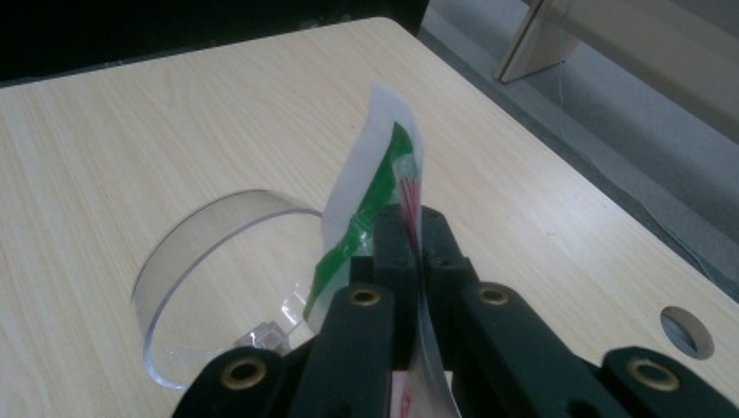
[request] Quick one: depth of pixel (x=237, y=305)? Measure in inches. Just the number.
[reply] 10.9
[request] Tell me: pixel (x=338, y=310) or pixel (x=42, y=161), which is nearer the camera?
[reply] pixel (x=338, y=310)
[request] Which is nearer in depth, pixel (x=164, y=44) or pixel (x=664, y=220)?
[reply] pixel (x=164, y=44)
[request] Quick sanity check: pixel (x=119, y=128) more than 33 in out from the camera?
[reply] No
